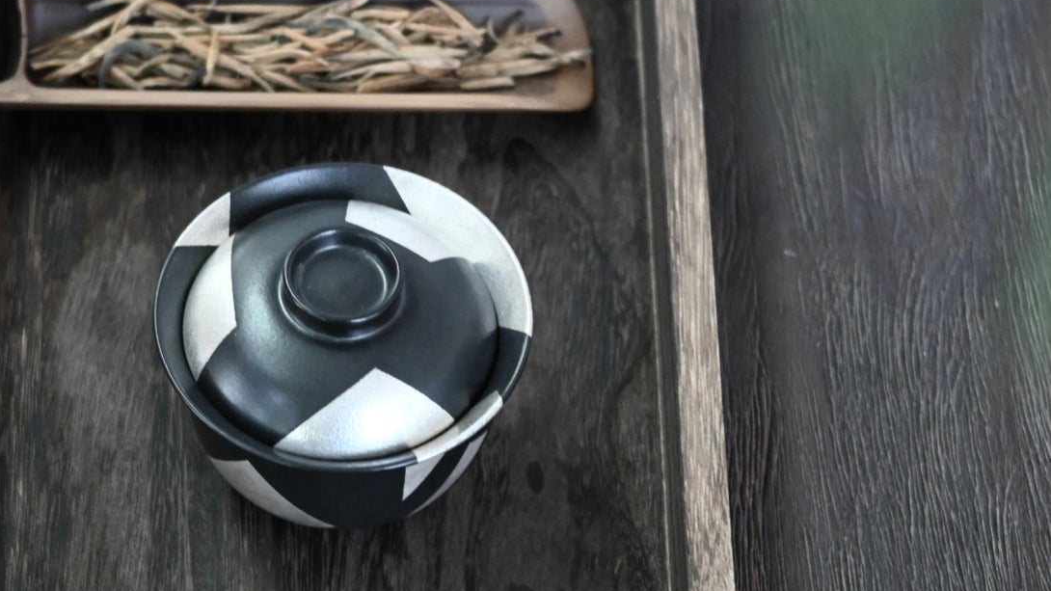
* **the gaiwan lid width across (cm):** 8.0
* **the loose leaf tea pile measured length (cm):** 16.4
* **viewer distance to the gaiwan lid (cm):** 61.6
